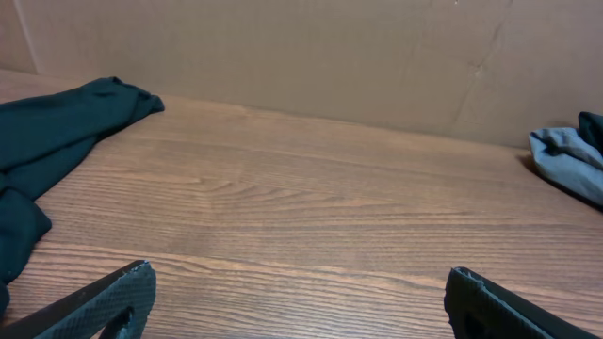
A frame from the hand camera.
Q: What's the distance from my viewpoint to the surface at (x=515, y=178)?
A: 21.6 inches
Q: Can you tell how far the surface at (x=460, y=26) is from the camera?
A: 21.3 inches
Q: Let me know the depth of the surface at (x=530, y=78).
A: 23.8 inches
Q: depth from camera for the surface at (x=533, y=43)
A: 22.3 inches
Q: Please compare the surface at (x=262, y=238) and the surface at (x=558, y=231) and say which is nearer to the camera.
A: The surface at (x=262, y=238)
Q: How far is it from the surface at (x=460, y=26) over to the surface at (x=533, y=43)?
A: 6.0 inches
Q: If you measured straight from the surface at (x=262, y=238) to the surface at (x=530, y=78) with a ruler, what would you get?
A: 24.7 inches
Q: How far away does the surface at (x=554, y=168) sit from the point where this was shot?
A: 21.4 inches
